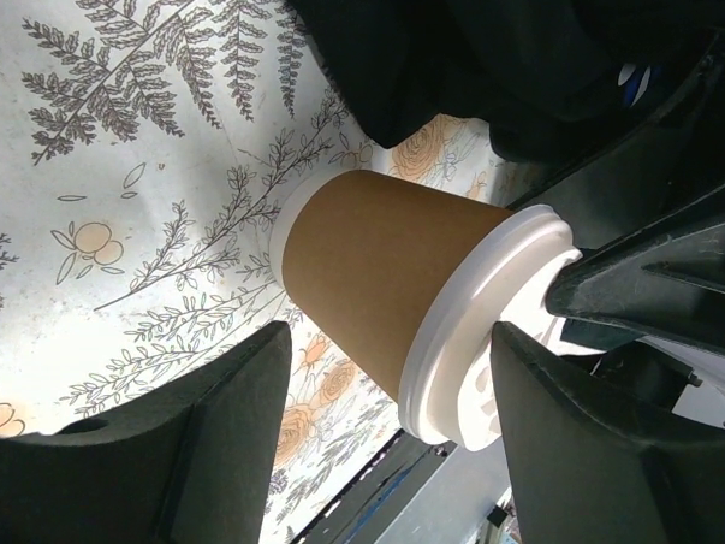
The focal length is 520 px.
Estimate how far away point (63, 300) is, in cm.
15.3
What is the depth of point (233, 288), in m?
0.204
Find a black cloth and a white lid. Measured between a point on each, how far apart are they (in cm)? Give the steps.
Black cloth: pixel (493, 43), depth ≈ 16.8 cm
White lid: pixel (497, 284), depth ≈ 15.4 cm
Offset in the image plane ≈ 7.8 cm
Depth offset = 16.8 − 15.4 = 1.4 cm
Total distance = √(offset in the image plane² + depth offset²) = √(7.8² + 1.4²) = 7.9 cm
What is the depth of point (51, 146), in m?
0.133
